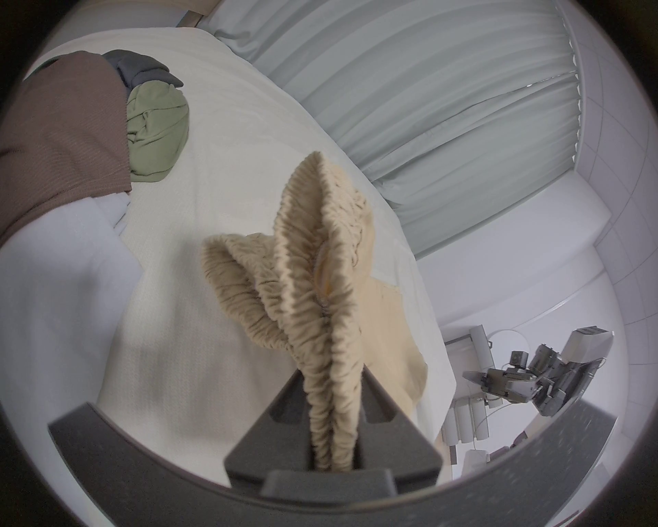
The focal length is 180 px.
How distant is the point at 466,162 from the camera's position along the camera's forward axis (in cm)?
106.9

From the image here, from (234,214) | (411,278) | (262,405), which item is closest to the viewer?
(262,405)

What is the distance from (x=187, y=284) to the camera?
12.1 cm

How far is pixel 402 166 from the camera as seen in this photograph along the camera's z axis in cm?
121.2

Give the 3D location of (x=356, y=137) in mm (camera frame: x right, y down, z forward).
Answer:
(181, -821, 1001)

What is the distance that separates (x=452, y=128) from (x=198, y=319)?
4.977ft

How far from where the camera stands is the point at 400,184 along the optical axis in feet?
4.190

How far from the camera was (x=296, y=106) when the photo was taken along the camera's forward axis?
680 mm

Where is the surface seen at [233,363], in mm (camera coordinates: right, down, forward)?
(-78, 81, 123)

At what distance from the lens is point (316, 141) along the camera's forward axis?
60.7 centimetres

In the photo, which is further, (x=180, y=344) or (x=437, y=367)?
(x=437, y=367)

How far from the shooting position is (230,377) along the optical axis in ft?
0.378

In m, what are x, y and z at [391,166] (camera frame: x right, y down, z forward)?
(0.454, -0.706, 1.144)

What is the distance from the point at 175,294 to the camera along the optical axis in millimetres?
110

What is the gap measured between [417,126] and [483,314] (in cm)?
211.5

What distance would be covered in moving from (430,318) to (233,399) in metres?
0.929

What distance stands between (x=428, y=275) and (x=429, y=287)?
0.144 meters

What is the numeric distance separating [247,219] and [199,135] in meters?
0.151

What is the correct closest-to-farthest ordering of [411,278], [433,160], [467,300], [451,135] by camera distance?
[411,278] < [451,135] < [433,160] < [467,300]

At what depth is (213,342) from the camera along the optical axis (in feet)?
0.390

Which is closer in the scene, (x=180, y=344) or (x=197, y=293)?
(x=180, y=344)

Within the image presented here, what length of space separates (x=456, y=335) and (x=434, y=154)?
2.077 m

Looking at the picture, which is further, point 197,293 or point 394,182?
point 394,182
